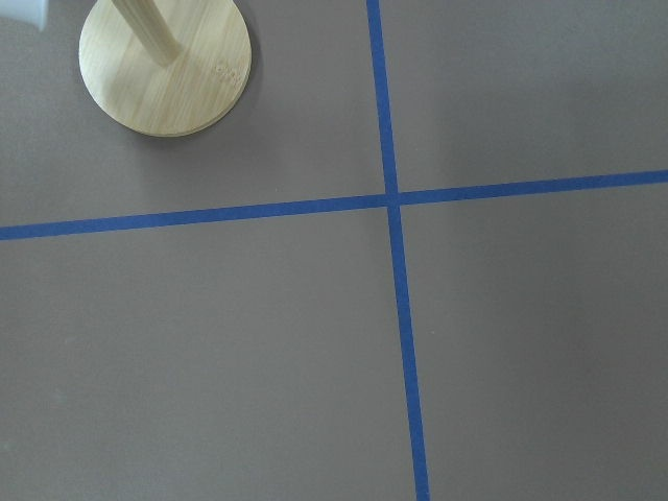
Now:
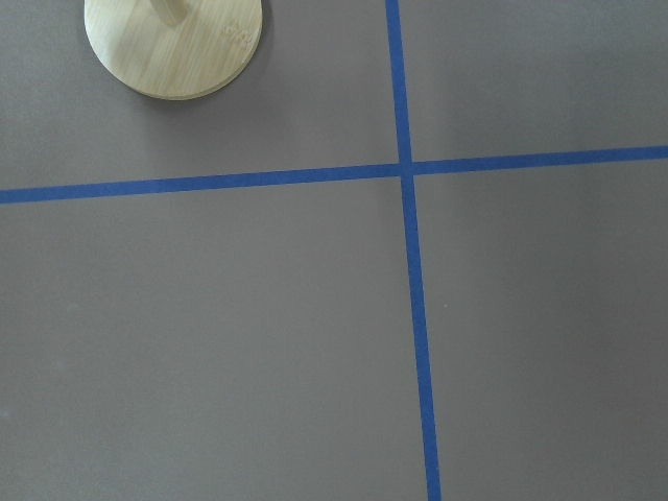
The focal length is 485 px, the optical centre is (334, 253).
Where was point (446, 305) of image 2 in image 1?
[434, 331]
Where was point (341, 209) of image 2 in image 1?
[331, 239]
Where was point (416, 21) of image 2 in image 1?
[400, 56]
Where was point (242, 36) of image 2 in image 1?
[232, 74]
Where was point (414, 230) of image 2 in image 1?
[402, 258]
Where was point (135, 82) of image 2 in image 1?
[129, 121]
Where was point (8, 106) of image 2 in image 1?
[6, 146]
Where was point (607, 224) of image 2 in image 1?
[590, 249]
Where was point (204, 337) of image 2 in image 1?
[198, 367]
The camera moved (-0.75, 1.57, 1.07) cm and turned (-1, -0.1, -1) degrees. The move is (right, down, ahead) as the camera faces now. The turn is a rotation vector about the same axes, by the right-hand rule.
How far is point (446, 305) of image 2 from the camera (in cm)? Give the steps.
In image 1: (434, 331)
Lens distortion: small
With the camera's turn undone = (434, 331) rotated by (1, 0.1, 1) degrees = (433, 324)
Parallax in y = 324 - 305 = 19 px
Pixels from centre = 324 - 253 = 71 px
Depth = (focal length × move down - pixels from centre × move ahead) / parallax = (485 × 1.57 - 71 × 1.07) / 19 = (761.45 - 75.97) / 19 = 685.48 / 19 = 36.1 cm
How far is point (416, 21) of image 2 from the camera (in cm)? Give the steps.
In image 1: (400, 56)
Lens distortion: small
With the camera's turn undone = (400, 56) rotated by (1, 0.1, 1) degrees = (405, 47)
Parallax in y = 47 - 21 = 26 px
Pixels from centre = 47 - 253 = -206 px
Depth = (focal length × move down - pixels from centre × move ahead) / parallax = (485 × 1.57 - (-206) × 1.07) / 26 = (761.45 - (-220.42)) / 26 = 981.87 / 26 = 37.8 cm
